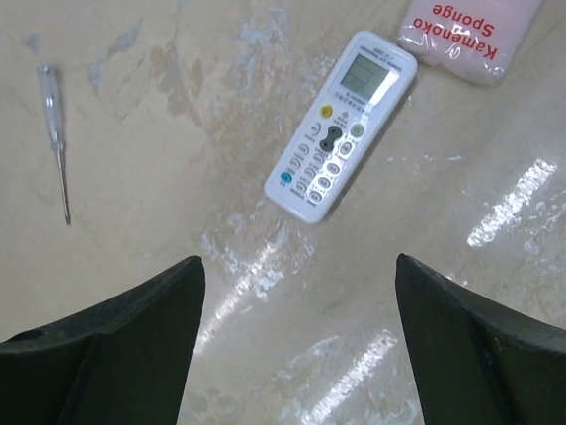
For the surface at x=382, y=233 and the surface at x=169, y=402, whose distance to the camera is larger? Format: JSON
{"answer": "surface at x=382, y=233"}

the depth at the surface at x=441, y=263, in cm? Format: JSON
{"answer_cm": 27.2}

How far is the surface at x=507, y=281 from where the picture was taken, in cm? Format: JSON
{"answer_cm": 26.0}

What is the depth value of the surface at x=213, y=26, in cm? Format: JSON
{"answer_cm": 30.5}

How far away does the surface at x=516, y=28 sit from the point where this was shot, in cm? Format: JSON
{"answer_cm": 22.4}

Estimate the distance from the camera to the surface at x=520, y=159. Report lengths in cm. Format: JSON
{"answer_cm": 25.2}

